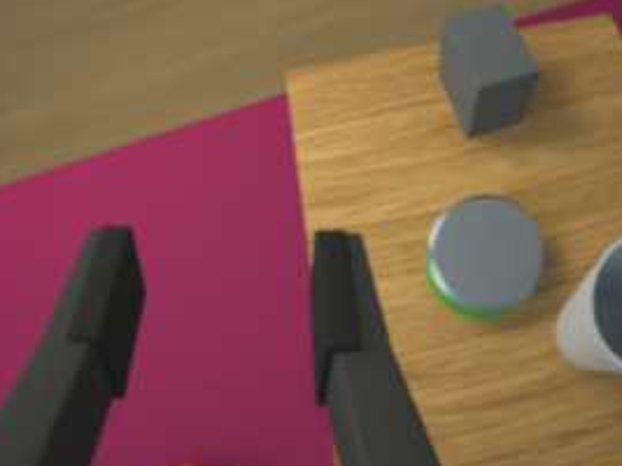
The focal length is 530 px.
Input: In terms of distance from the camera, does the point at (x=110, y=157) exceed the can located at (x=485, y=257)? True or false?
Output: true
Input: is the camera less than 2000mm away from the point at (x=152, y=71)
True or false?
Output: true
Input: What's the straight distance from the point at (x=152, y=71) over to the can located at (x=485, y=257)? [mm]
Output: approximately 1254mm
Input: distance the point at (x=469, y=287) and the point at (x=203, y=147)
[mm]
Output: approximately 252mm
